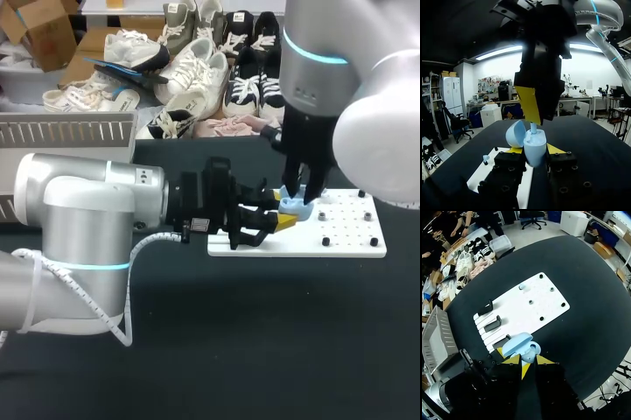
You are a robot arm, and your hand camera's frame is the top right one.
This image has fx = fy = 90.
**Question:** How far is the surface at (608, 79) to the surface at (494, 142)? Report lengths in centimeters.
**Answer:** Roughly 399 centimeters.

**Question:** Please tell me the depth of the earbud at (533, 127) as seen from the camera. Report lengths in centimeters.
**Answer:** Looks like 10 centimeters.

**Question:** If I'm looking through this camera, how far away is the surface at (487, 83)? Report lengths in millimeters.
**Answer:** About 3335 millimeters from the camera.

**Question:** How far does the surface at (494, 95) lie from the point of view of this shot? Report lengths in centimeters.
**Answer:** Estimated at 331 centimeters.

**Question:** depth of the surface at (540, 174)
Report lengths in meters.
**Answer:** About 0.18 meters.

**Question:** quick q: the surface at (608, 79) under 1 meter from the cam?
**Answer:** no

